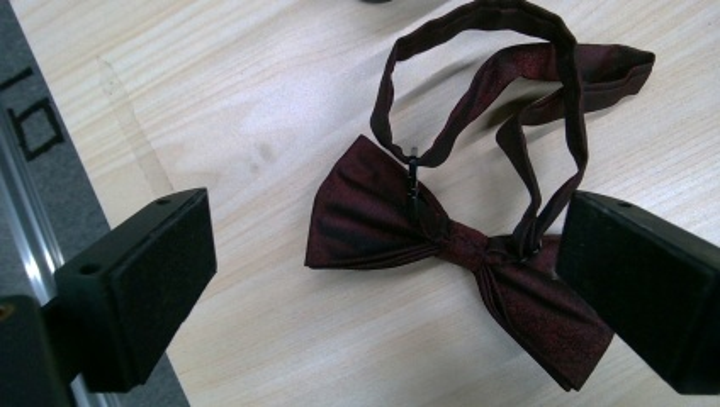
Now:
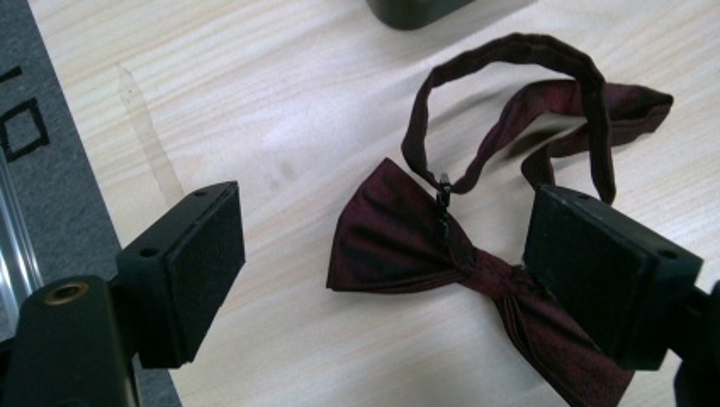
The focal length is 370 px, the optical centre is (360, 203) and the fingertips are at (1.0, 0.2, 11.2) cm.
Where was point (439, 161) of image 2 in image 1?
[414, 135]
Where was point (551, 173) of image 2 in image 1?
[523, 141]
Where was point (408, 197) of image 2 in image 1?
[384, 173]
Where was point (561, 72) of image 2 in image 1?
[534, 35]
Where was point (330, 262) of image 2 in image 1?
[308, 240]
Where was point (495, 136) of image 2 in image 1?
[465, 107]
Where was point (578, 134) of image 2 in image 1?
[553, 100]
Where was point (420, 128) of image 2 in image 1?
[386, 103]
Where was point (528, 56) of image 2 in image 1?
[499, 21]
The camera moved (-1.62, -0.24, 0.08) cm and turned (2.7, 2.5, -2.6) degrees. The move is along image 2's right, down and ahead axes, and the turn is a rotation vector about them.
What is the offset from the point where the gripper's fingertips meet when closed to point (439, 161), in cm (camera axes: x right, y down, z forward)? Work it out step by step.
Same point in image 1: (414, 135)
Lens distortion: small
Without the rotation = (414, 135) rotated by (-2.7, -2.5, 2.6) degrees = (400, 155)
Parallax in x = 400 - 439 = -39 px
Pixels from centre = 400 - 360 = 40 px
Depth = (focal length * move right - pixels from centre * move ahead) / parallax = (370 * (-1.62) - 40 * 0.08) / (-39) = (-599.4 - 3.2) / (-39) = -602.6 / (-39) = 15.5 cm
Right of the camera = (x - centre x) * depth / focal length = (439 - 360) * 15.5 / 370 = 3.3 cm
Down from the camera = (y - centre y) * depth / focal length = (161 - 203) * 15.5 / 370 = -1.8 cm
Offset = (right, down, depth) - fingertips = (3.3, -1.8, 15.5) - (1.0, 0.2, 11.2) = (2.3, -2.0, 4.3) cm
Is that point where the fingertips would close? no
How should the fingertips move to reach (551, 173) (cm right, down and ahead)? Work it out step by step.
Same point in image 1: (523, 141)
Lens distortion: small
Without the rotation = (523, 141) rotated by (-2.7, -2.5, 2.6) degrees = (505, 167)
Parallax in x = 505 - 551 = -46 px
Pixels from centre = 505 - 360 = 145 px
Depth = (focal length * move right - pixels from centre * move ahead) / parallax = (370 * (-1.62) - 145 * 0.08) / (-46) = (-599.4 - 11.6) / (-46) = -611 / (-46) = 13.3 cm
Right of the camera = (x - centre x) * depth / focal length = (551 - 360) * 13.3 / 370 = 6.9 cm
Down from the camera = (y - centre y) * depth / focal length = (173 - 203) * 13.3 / 370 = -1.1 cm
Offset = (right, down, depth) - fingertips = (6.9, -1.1, 13.3) - (1.0, 0.2, 11.2) = (5.9, -1.3, 2.1) cm
Is that point where the fingertips would close? no
